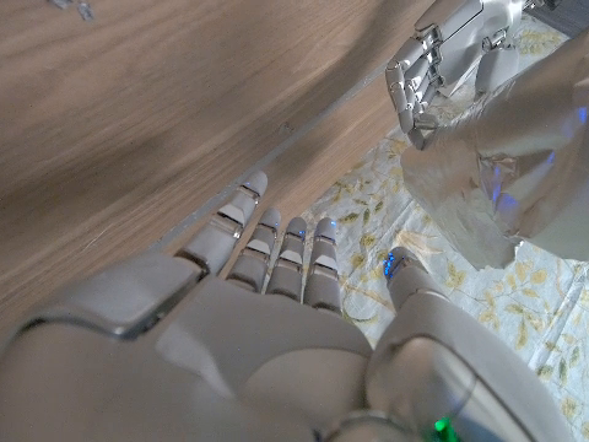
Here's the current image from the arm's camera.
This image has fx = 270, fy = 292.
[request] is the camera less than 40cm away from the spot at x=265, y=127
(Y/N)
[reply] Y
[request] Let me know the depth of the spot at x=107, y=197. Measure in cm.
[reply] 22.4
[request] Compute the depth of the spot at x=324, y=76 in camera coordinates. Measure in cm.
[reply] 34.4
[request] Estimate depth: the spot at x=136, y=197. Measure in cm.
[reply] 24.6
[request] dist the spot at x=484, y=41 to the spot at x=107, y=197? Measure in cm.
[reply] 42.4
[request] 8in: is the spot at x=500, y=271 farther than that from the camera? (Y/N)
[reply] Y
